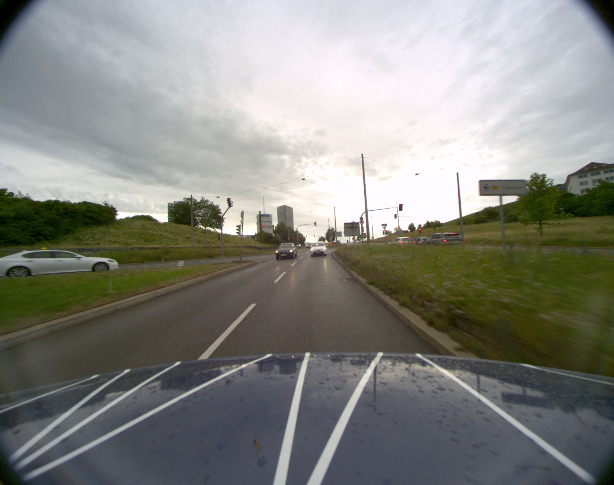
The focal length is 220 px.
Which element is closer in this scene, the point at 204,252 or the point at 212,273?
the point at 212,273

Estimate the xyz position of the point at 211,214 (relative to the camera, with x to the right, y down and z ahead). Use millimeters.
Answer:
(-27894, -8777, 62490)

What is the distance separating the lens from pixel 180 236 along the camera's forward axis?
4669 centimetres

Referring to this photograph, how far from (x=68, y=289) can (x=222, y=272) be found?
5.74 meters

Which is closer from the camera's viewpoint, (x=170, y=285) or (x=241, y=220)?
(x=170, y=285)

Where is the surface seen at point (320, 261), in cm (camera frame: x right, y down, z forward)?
(103, 135, 1803)

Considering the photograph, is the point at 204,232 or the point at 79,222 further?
the point at 204,232

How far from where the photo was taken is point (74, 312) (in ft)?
17.1

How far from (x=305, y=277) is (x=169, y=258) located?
20.3 metres

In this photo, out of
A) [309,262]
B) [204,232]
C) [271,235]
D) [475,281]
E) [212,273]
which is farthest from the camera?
[271,235]

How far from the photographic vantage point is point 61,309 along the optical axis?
526 centimetres

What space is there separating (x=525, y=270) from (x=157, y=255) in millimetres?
28040

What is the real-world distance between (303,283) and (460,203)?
34.2 m

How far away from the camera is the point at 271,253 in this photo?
3369 cm

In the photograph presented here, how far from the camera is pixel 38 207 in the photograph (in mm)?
30231

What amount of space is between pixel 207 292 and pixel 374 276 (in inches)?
242

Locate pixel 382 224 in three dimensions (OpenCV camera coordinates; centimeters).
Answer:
(1465, -404, 4271)

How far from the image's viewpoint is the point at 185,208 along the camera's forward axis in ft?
196

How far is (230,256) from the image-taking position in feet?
94.0

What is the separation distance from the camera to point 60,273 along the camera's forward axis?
11.5 metres

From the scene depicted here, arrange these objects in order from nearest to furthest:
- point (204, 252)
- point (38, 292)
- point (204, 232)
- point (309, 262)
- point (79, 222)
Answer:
point (38, 292)
point (309, 262)
point (204, 252)
point (79, 222)
point (204, 232)

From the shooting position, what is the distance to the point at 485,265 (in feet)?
22.0

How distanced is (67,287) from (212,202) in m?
61.0
